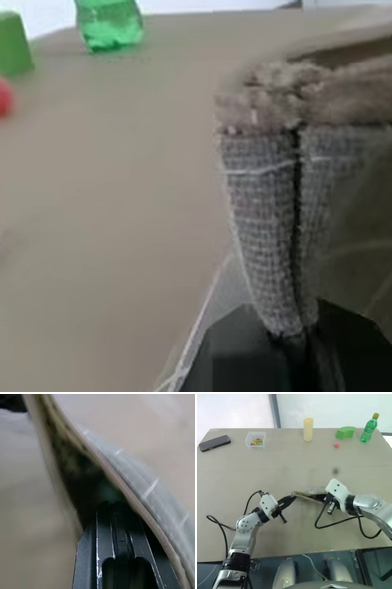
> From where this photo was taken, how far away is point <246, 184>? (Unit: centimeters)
~7.2 centimetres.
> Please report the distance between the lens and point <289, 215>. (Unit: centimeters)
~7.3 centimetres.
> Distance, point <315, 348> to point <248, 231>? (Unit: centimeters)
~1.4 centimetres.
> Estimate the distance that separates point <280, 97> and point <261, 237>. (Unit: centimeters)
~1.4 centimetres.
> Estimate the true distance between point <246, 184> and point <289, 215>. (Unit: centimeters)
~0.6 centimetres.
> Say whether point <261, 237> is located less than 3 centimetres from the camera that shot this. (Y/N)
N.
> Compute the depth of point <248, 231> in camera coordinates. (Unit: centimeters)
~7.4 centimetres.
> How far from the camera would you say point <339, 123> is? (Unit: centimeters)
~7.5 centimetres.
